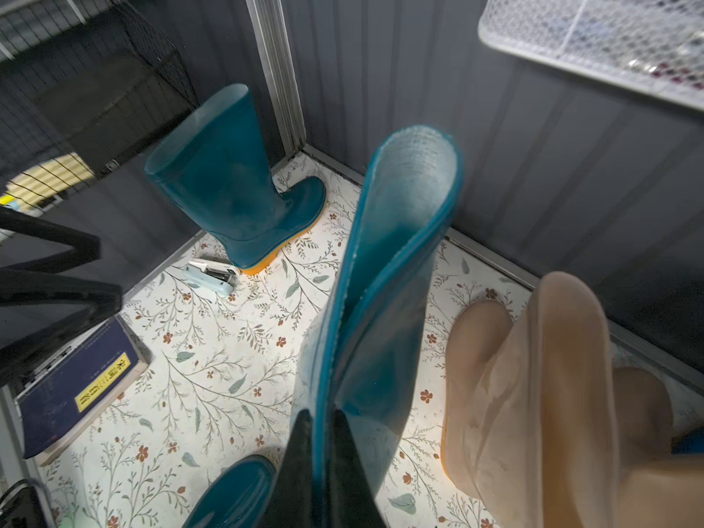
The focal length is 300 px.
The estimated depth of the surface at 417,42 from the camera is 16 in.
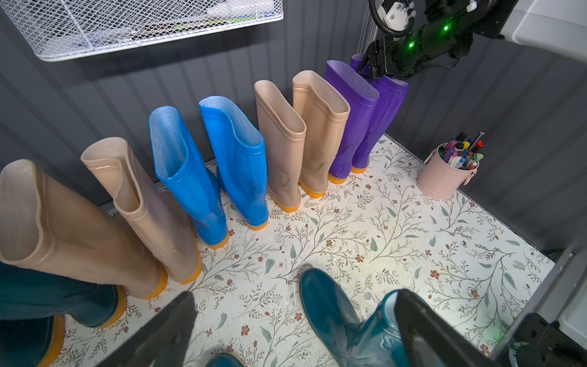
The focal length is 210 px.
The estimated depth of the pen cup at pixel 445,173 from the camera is 20 in.
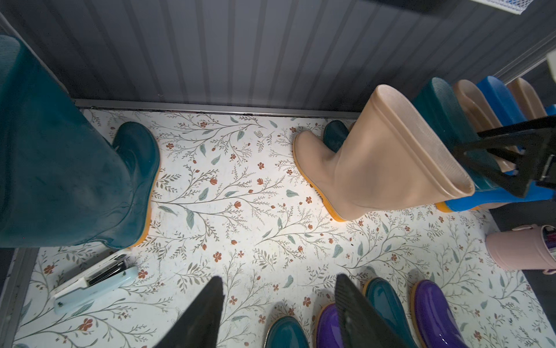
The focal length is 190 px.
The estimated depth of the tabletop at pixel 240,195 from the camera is 17 in.
